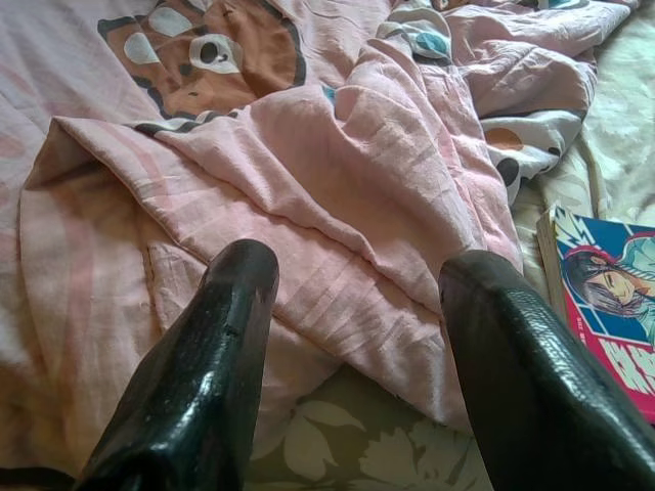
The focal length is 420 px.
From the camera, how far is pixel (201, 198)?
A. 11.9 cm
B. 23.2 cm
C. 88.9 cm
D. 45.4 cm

B. 23.2 cm

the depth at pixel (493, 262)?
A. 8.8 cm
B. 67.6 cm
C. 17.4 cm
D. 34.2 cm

A. 8.8 cm

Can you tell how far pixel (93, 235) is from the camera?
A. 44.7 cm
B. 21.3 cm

B. 21.3 cm

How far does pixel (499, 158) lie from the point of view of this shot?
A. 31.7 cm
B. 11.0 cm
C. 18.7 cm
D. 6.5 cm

A. 31.7 cm

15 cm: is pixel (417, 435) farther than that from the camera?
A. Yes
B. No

A. Yes

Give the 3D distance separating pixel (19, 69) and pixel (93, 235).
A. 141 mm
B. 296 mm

A. 141 mm

